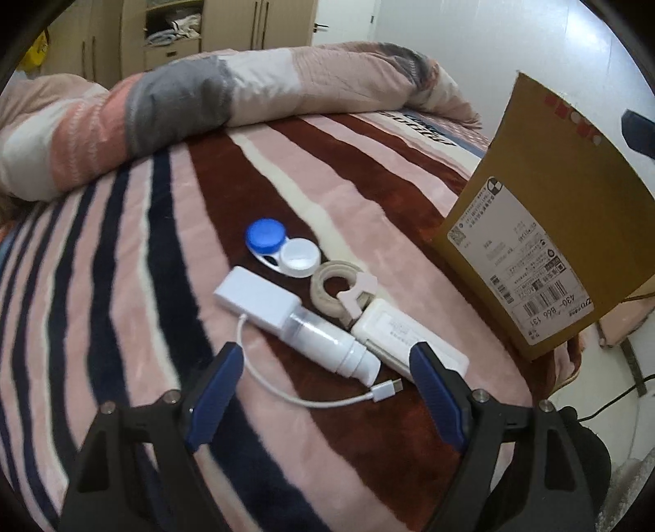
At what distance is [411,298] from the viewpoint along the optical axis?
18.8 cm

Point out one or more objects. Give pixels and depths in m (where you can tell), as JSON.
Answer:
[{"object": "white adapter", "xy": [256, 296], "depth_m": 0.158}, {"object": "white spray bottle", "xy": [327, 343], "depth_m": 0.141}, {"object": "tape roll", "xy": [338, 288]}, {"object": "white power bank", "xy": [409, 340]}]

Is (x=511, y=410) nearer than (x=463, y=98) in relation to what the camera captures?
Yes

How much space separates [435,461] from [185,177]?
0.38m

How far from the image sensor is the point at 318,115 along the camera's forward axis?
465mm

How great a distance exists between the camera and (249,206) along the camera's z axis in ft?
0.75

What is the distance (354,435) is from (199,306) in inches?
5.18

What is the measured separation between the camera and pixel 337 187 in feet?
0.86

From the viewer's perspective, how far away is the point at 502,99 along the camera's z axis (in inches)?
46.82

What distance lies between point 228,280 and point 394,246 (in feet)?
0.46

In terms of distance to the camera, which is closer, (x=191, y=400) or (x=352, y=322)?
(x=191, y=400)

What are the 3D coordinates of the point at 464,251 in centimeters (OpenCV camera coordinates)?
(11.9, -2.2, 19.3)

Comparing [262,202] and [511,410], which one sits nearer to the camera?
[511,410]

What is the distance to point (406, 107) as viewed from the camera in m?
0.67

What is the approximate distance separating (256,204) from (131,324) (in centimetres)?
15.8

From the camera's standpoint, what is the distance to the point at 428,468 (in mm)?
113

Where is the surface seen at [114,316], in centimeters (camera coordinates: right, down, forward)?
(-16.3, 3.0, 14.1)

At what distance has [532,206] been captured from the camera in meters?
0.12
